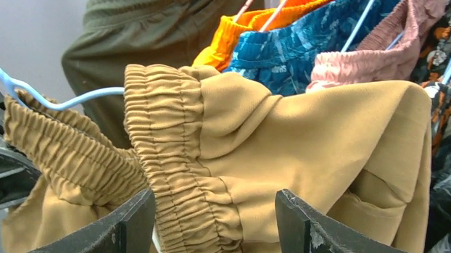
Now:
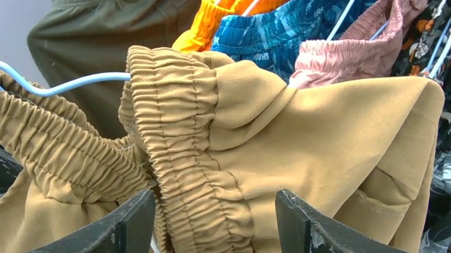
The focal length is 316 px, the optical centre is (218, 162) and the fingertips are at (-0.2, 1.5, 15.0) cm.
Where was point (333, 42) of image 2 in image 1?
[347, 53]
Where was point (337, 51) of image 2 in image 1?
[352, 62]
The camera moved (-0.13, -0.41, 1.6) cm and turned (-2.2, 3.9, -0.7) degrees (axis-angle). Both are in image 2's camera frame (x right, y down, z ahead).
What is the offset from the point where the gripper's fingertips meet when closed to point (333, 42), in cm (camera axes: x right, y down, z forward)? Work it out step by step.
In image 1: (347, 53)
Lens distortion: small
Without the rotation = (347, 53) rotated by (2.2, -3.9, 0.7) degrees = (325, 44)
Shift in x = 325 - 333 = -8 px, too small to triangulate
Estimated depth ≈ 28.7 cm
Right of the camera = (x - centre x) · depth / focal length = (333 - 218) · 28.7 / 316 = 10.4 cm
Down from the camera = (y - centre y) · depth / focal length = (42 - 162) · 28.7 / 316 = -10.9 cm
From the fingertips = (right, down, depth) - fingertips = (10.4, -10.9, 28.7) - (-0.2, 1.5, 15.0) = (10.6, -12.4, 13.7) cm
Would closing now pinch that exact spot? no
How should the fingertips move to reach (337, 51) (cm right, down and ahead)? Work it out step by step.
In image 1: (352, 62)
Lens distortion: small
Without the rotation = (352, 62) rotated by (2.2, -3.9, 0.7) degrees = (330, 53)
Shift in x = 330 - 337 = -7 px, too small to triangulate
Estimated depth ≈ 29.4 cm
Right of the camera = (x - centre x) · depth / focal length = (337 - 218) · 29.4 / 316 = 11.1 cm
Down from the camera = (y - centre y) · depth / focal length = (51 - 162) · 29.4 / 316 = -10.3 cm
From the fingertips = (right, down, depth) - fingertips = (11.1, -10.3, 29.4) - (-0.2, 1.5, 15.0) = (11.3, -11.8, 14.4) cm
Would closing now pinch that exact spot? no
